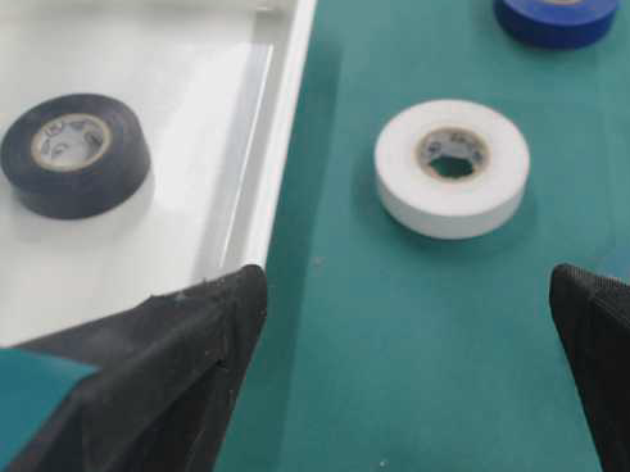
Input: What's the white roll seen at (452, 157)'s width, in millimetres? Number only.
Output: 74
